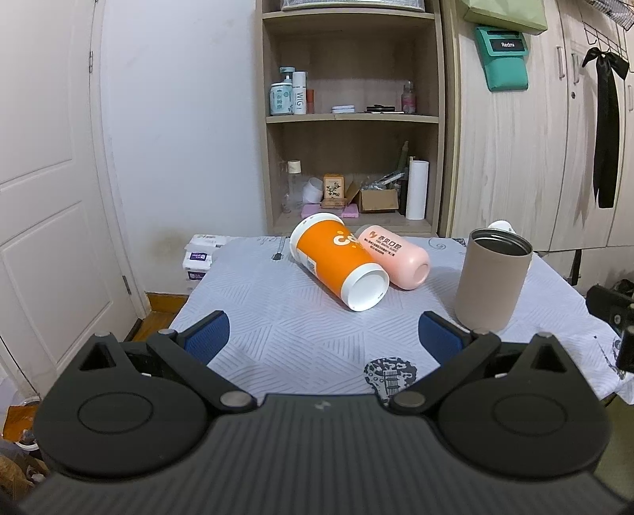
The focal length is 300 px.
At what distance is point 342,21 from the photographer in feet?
2.139

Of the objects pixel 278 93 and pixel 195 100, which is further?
pixel 195 100

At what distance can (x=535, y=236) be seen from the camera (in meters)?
0.714

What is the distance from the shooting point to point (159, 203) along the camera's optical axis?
1.184 metres

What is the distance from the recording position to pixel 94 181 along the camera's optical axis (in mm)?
979

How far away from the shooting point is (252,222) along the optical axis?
3.934ft

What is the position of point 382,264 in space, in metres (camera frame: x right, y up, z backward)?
(0.079, -0.027, -0.375)

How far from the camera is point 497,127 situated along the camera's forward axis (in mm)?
609

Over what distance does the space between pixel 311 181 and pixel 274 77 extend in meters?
0.369

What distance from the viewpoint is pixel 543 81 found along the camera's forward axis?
532mm

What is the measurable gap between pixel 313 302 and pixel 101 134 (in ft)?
4.184

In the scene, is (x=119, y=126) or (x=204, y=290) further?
(x=119, y=126)

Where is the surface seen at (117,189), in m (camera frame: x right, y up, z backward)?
(-0.961, 0.254, -1.134)

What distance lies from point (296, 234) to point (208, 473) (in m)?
0.367

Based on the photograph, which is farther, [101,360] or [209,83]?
[209,83]

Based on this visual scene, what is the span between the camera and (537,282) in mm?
368

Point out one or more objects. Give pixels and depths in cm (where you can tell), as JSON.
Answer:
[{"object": "orange cup", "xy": [337, 262], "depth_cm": 33.9}, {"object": "pale patterned cloth", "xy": [277, 317], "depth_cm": 32.9}, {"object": "tan cup", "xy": [491, 277], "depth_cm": 25.5}, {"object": "white door", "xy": [48, 178]}, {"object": "pink cup", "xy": [396, 258], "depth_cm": 36.0}]

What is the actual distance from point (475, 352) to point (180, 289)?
151.4cm
